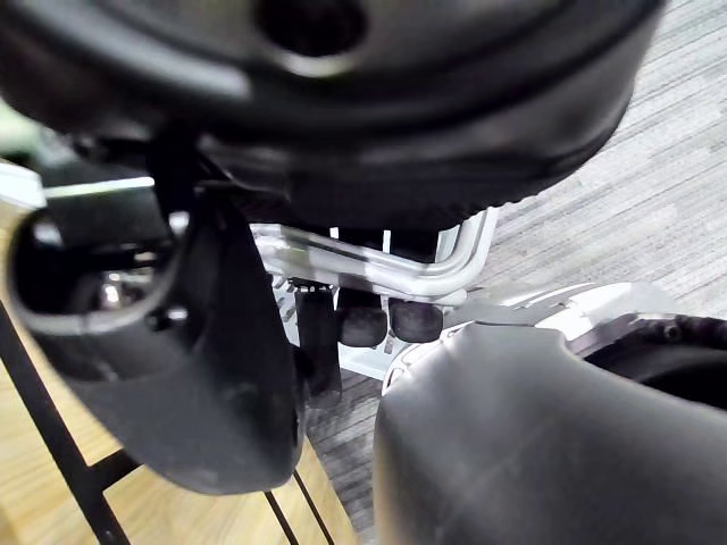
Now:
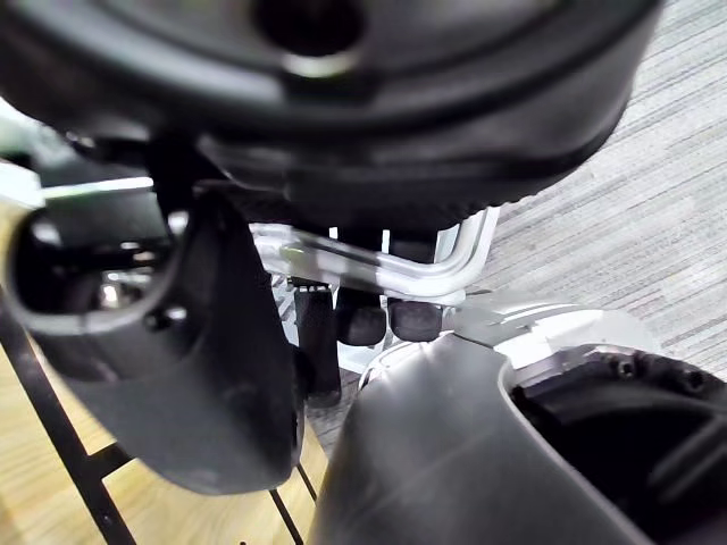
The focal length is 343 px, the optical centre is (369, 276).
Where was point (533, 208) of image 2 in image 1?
[524, 215]
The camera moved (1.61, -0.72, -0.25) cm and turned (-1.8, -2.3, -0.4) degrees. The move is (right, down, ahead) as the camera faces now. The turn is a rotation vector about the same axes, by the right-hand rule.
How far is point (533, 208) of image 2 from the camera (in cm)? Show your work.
Match in image 1: (524, 215)
Lens distortion: small
Corrected for the turn = (524, 215) rotated by (1.8, 2.3, 0.4) degrees = (542, 204)
Shift in x = 542 - 533 = 9 px, too small to triangulate
Depth ≈ 64.5 cm
